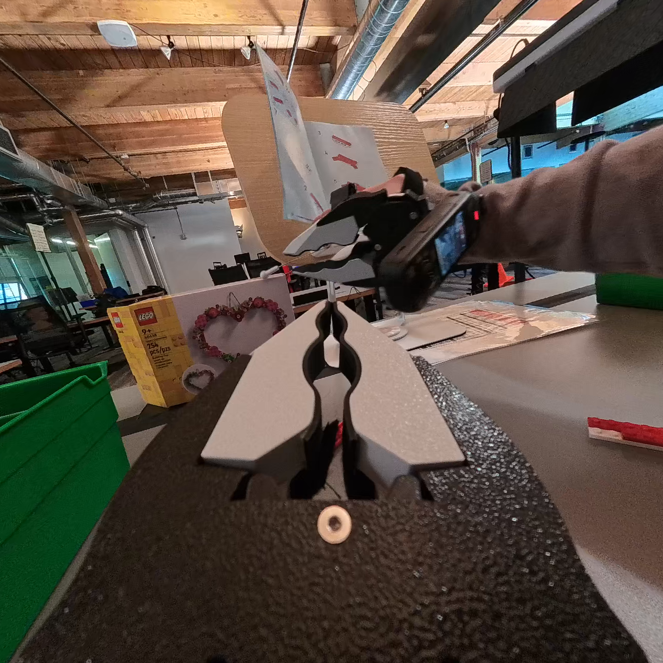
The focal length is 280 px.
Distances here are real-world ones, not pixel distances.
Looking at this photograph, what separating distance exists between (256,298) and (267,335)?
0.050 m

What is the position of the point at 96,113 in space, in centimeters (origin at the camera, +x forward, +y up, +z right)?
(348.7, 273.0, -294.6)

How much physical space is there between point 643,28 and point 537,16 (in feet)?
16.840

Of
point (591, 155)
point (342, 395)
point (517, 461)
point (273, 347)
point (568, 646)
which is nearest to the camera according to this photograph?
point (568, 646)

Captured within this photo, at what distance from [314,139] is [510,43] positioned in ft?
20.198

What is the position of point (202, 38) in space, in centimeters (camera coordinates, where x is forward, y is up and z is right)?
(307.3, 323.3, -142.9)

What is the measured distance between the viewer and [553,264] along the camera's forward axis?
0.802ft

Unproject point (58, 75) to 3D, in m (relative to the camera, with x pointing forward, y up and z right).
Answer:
(3.146, 2.896, -3.087)

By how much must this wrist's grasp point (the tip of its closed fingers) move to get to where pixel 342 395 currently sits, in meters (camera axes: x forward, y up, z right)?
(0.165, -0.088, 0.012)

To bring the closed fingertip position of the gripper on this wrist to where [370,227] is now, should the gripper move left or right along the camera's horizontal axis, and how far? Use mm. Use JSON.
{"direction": "right", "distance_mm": 35}

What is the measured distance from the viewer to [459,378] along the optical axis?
0.305 meters

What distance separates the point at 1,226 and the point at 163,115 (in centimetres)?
368.9

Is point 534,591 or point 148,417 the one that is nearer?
point 534,591

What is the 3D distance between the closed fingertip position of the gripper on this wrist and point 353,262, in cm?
14.6

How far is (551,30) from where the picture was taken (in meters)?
0.431

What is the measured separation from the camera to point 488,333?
1.341 feet

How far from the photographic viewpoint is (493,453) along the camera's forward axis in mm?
66

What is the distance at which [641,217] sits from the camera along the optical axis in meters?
0.189

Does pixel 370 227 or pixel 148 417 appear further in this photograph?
pixel 148 417

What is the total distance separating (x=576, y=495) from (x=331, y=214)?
0.265 meters

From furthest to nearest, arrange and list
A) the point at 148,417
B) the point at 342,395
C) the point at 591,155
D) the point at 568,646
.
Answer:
the point at 148,417 → the point at 342,395 → the point at 591,155 → the point at 568,646

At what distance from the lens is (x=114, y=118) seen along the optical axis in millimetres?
4026

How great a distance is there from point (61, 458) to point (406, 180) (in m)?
0.332

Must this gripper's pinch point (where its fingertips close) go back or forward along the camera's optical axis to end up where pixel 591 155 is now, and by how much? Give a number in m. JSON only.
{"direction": "forward", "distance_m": 0.057}

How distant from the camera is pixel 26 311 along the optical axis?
3.247m

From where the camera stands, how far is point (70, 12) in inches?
87.47
